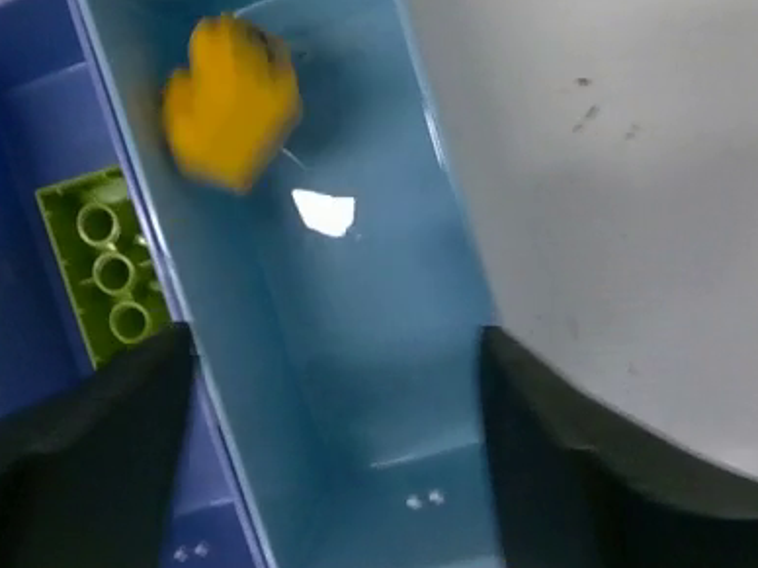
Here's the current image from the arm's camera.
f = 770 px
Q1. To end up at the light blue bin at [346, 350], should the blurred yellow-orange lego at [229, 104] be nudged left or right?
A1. Right.

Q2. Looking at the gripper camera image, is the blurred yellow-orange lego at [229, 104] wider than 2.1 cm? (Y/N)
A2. Y.

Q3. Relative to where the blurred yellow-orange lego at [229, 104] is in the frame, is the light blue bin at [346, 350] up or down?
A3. Down.

